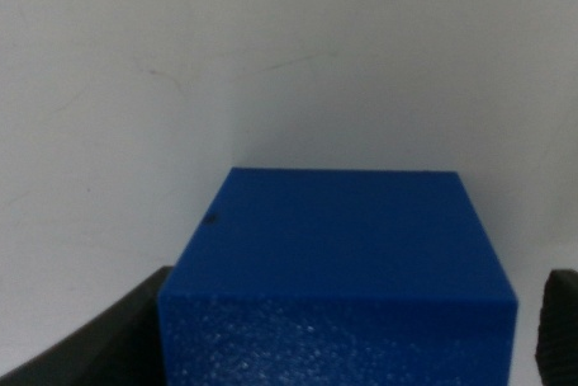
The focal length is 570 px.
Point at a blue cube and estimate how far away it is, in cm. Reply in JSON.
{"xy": [337, 286], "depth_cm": 8.2}
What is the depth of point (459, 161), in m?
0.12
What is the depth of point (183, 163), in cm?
12.6
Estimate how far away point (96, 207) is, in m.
0.13
